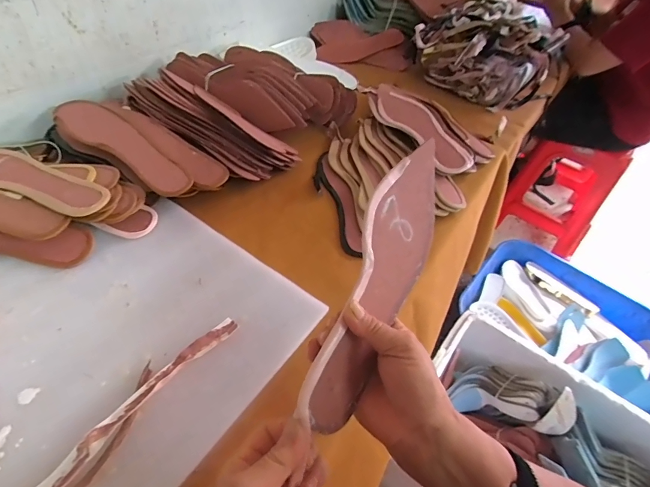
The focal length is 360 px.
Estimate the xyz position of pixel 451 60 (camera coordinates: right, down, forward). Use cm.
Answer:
(28.9, -41.8, 83.2)

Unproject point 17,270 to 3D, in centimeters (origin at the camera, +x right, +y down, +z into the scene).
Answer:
(-34.4, 3.0, 40.6)

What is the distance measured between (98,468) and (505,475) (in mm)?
315

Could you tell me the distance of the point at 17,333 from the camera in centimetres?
36.6

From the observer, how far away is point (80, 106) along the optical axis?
21.07 inches

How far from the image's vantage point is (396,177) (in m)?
0.32

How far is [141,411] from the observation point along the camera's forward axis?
324 mm

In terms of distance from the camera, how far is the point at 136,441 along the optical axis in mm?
310

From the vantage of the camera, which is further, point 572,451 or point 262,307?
point 572,451

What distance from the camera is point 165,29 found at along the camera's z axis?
2.136ft

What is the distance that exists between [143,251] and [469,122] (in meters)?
0.73

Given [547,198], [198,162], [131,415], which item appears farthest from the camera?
[547,198]

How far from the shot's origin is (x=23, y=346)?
0.36 meters

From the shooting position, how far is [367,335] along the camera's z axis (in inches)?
10.75

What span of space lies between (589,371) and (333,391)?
3.474 feet

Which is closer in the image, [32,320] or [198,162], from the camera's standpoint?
[32,320]

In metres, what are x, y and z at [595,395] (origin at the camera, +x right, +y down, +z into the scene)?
(0.612, 0.344, 0.822)

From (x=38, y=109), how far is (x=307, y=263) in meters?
0.48

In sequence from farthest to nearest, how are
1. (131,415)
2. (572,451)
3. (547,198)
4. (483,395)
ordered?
(547,198)
(483,395)
(572,451)
(131,415)

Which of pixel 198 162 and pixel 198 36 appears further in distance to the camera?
pixel 198 36

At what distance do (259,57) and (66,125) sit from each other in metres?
0.36

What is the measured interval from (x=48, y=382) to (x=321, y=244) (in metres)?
0.32

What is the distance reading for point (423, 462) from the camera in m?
0.26
